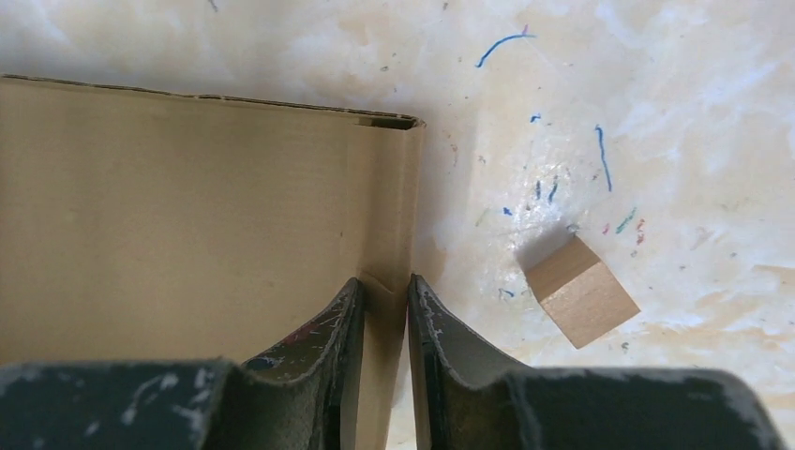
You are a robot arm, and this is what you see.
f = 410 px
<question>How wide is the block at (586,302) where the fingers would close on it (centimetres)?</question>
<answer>It measures about 2.4 centimetres.</answer>
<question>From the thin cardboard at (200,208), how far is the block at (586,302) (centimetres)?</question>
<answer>Straight line: 14.8 centimetres.</answer>
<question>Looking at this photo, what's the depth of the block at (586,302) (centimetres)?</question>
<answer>Roughly 13.5 centimetres.</answer>
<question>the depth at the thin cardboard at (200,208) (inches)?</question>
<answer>Close to 6.4 inches.</answer>
